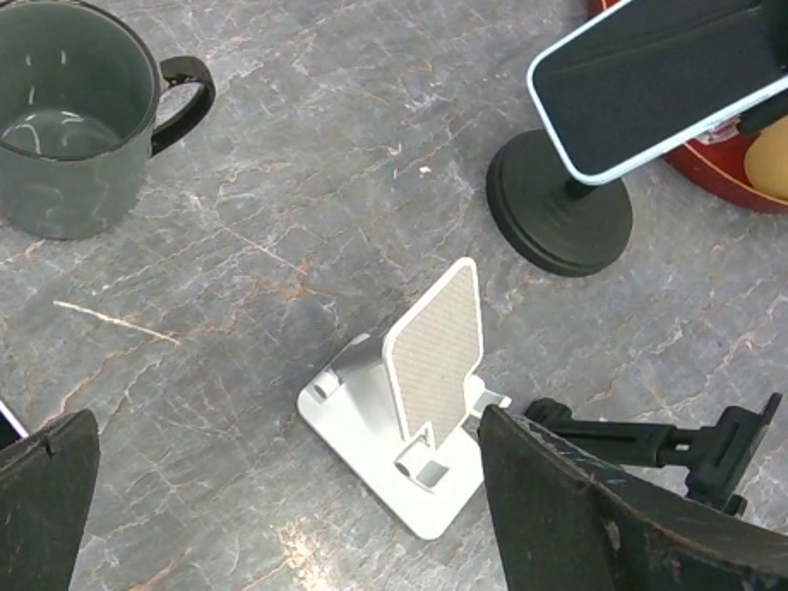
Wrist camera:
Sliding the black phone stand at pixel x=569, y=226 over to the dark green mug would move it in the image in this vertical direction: up.
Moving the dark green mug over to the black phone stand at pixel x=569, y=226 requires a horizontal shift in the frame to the right.
